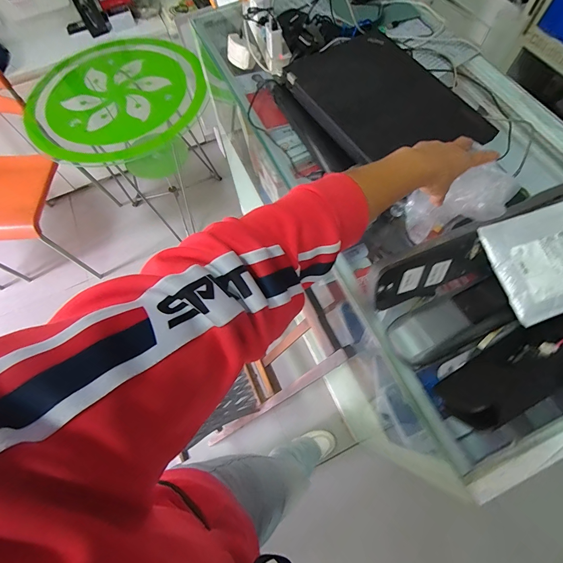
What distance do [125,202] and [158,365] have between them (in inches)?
70.60

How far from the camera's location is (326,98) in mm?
544

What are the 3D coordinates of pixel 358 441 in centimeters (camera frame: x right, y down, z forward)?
(29.9, 61.9, 116.4)

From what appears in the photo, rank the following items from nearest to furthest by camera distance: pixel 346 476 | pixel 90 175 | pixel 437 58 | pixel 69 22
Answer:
pixel 437 58
pixel 346 476
pixel 69 22
pixel 90 175

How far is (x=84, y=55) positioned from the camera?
1.163m

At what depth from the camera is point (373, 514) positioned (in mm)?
1150

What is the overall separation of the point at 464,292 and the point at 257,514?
18.11 inches

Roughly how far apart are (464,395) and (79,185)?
6.521 feet

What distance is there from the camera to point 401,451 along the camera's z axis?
1189mm

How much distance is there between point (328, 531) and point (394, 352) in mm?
1098

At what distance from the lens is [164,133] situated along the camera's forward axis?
3.275 feet

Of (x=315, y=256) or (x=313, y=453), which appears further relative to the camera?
(x=313, y=453)

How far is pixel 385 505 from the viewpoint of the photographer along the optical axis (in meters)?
1.155

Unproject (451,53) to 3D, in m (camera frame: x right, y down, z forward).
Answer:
(0.385, -0.517, 0.680)

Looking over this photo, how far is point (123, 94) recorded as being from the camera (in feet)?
3.680

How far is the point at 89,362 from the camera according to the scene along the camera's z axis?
13.0 centimetres

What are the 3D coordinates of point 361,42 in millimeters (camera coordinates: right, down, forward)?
(163, -487, 613)

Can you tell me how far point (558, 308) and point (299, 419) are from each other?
1051mm

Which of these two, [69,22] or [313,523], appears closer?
[313,523]

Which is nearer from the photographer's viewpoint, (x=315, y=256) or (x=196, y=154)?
(x=315, y=256)

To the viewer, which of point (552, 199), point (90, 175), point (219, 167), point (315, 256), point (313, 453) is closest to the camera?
point (315, 256)

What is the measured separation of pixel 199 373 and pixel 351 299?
0.384 metres

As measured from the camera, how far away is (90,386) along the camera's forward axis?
125mm
